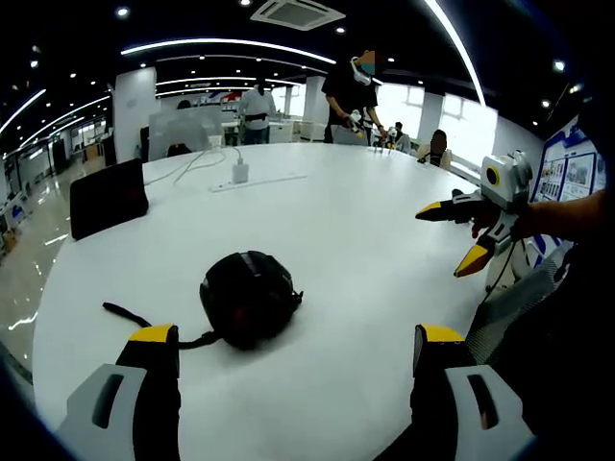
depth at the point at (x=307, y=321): 0.22m
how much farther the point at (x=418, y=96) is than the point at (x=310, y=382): 3.77m
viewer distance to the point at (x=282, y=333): 0.21m
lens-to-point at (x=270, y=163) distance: 0.76m
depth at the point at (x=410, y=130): 4.54m
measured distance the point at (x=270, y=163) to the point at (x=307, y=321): 0.67m
